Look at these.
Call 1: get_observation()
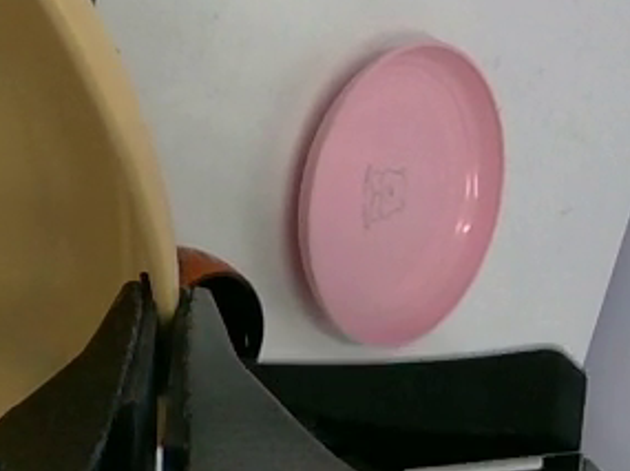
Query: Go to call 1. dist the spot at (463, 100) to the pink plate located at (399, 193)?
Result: 0.079 m
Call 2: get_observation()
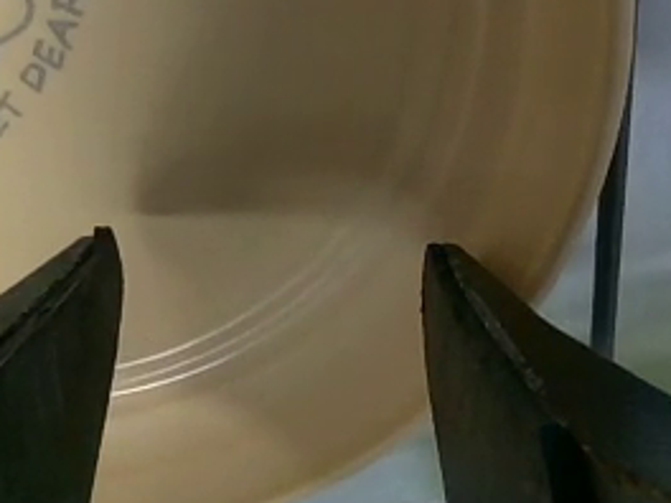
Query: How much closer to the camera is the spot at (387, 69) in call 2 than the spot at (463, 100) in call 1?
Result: 0.452 m
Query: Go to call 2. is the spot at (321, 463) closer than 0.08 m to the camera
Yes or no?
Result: no
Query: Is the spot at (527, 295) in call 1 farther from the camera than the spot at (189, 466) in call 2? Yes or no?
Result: yes
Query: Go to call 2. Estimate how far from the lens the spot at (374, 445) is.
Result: 0.163 m
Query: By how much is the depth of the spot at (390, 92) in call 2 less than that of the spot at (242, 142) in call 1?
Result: 0.329 m
